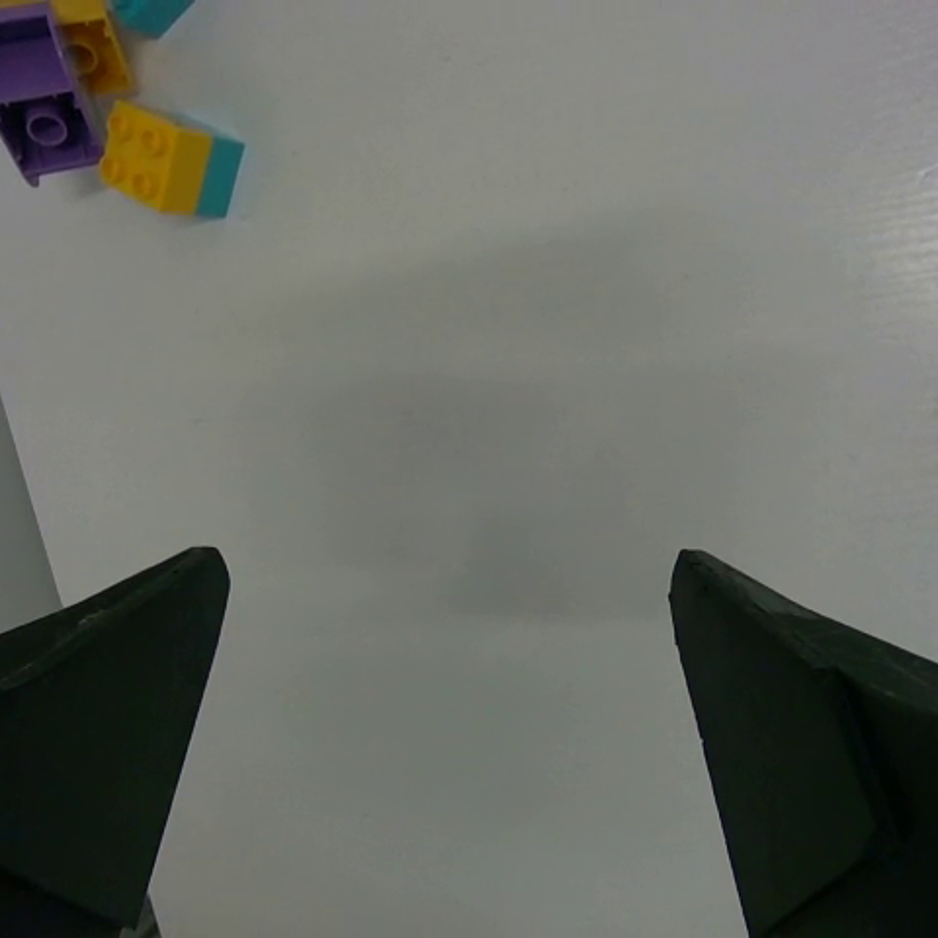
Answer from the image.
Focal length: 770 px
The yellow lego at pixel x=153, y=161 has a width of 0.036 m.
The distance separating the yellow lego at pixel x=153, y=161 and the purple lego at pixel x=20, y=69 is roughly 0.049 m.
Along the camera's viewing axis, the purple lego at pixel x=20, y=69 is 0.261 m out.
